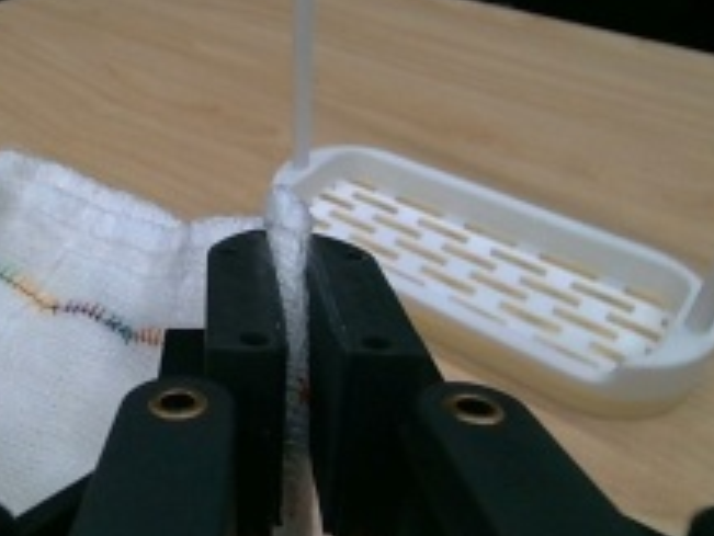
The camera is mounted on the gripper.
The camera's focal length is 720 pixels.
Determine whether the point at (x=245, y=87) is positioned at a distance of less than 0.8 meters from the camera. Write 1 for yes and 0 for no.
1

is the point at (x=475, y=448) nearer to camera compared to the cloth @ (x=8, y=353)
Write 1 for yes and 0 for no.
1

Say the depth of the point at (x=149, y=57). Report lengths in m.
0.440 meters

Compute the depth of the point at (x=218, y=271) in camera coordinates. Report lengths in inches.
3.7 inches

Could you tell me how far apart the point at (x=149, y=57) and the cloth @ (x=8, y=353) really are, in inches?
13.5 inches

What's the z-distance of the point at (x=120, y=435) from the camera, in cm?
6.2 centimeters

